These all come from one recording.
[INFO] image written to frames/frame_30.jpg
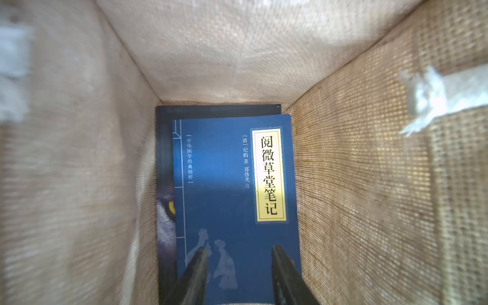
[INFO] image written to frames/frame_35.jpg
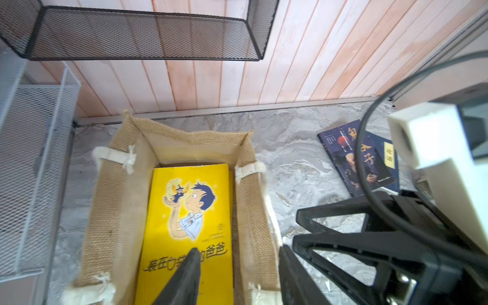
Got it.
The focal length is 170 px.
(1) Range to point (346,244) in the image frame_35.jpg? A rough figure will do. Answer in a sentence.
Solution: The distance from the camera to point (346,244) in the image frame_35.jpg comes out to 14cm.
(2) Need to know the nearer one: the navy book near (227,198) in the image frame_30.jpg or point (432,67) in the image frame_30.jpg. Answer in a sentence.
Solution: Of the navy book near (227,198) in the image frame_30.jpg and point (432,67) in the image frame_30.jpg, the shallower in depth is point (432,67) in the image frame_30.jpg.
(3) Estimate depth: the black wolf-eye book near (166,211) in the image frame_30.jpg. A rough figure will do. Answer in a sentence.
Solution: The estimated depth of the black wolf-eye book near (166,211) in the image frame_30.jpg from the camera is 18cm.
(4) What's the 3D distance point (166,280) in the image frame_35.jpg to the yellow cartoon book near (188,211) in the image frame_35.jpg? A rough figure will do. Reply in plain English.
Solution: Straight-line distance, point (166,280) in the image frame_35.jpg to the yellow cartoon book near (188,211) in the image frame_35.jpg: 10cm.
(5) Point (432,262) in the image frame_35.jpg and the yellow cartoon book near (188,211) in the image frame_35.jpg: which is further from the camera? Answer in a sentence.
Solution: Comparing how far point (432,262) in the image frame_35.jpg and the yellow cartoon book near (188,211) in the image frame_35.jpg are from the camera, the farther is the yellow cartoon book near (188,211) in the image frame_35.jpg.
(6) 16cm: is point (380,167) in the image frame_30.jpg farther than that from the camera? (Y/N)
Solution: N
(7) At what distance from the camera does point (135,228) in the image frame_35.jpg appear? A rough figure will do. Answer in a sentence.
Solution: The estimated depth of point (135,228) in the image frame_35.jpg from the camera is 24cm.
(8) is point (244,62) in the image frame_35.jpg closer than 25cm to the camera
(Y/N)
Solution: N
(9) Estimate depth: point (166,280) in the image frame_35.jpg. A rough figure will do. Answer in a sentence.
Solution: The picture puts point (166,280) in the image frame_35.jpg at a depth of 26cm.
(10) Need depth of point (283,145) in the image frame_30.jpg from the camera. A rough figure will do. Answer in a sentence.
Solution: Point (283,145) in the image frame_30.jpg lies at roughly 18cm from the camera.
